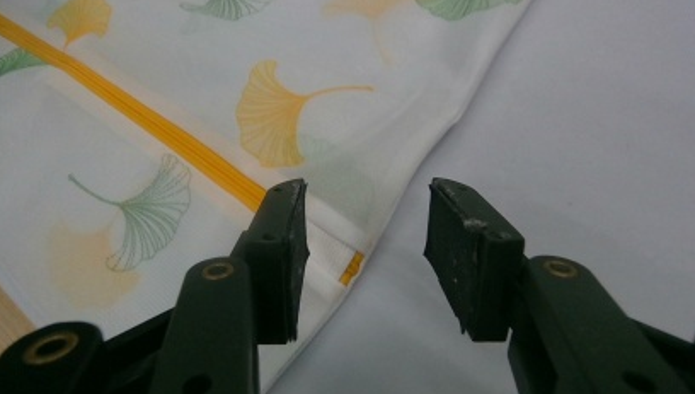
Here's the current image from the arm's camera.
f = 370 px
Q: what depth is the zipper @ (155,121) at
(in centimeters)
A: around 18.6 centimeters
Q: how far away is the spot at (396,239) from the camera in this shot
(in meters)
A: around 0.143 meters
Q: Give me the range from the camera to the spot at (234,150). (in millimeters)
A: around 170 millimeters
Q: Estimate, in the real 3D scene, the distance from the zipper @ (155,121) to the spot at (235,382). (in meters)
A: around 0.173 meters
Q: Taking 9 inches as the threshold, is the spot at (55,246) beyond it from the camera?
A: no
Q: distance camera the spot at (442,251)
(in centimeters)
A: around 9.0 centimeters
